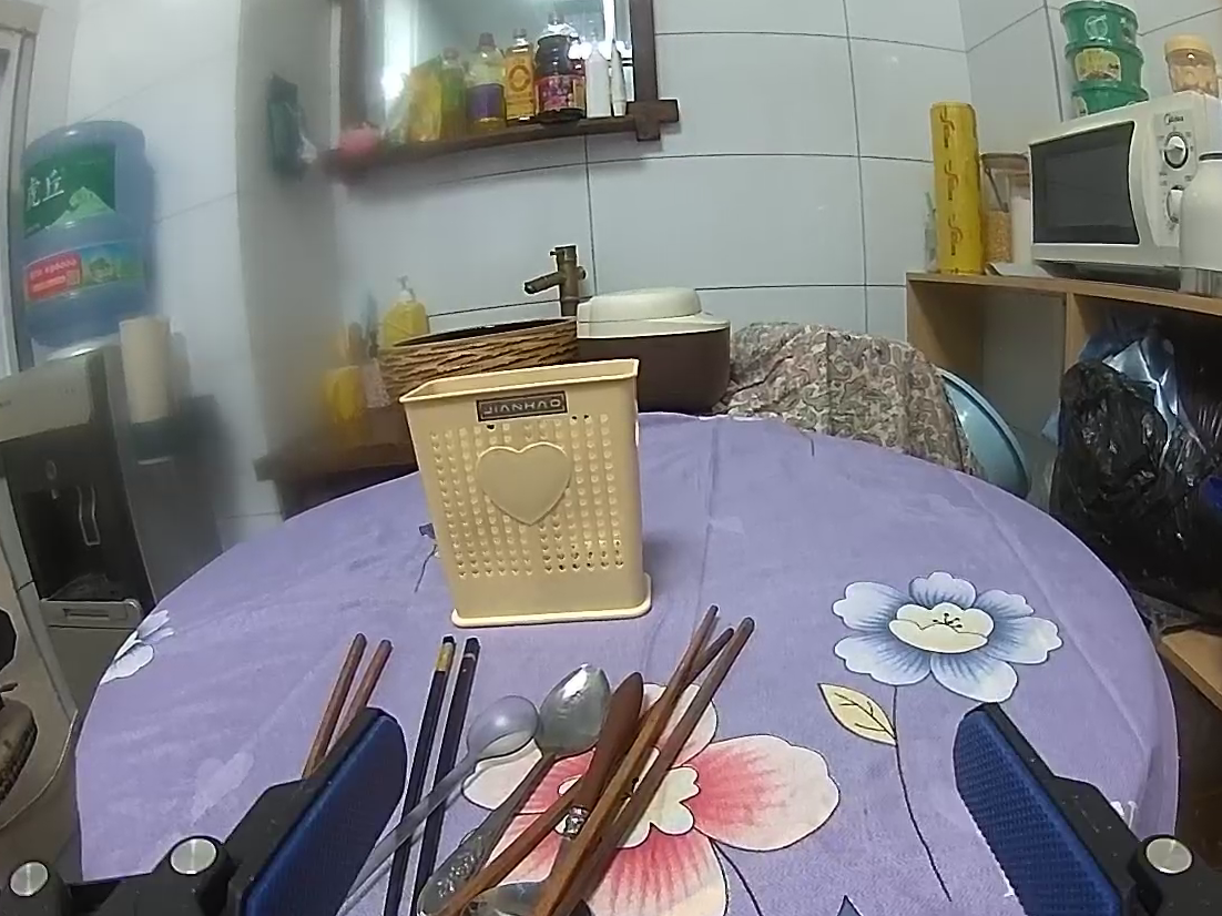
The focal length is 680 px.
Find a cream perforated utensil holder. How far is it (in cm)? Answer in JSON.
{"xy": [531, 455], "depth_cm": 39.1}
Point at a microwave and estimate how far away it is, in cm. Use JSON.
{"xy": [1110, 179], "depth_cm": 76.1}
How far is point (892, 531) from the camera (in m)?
0.523
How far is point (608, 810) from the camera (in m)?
0.263
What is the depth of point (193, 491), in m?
1.027
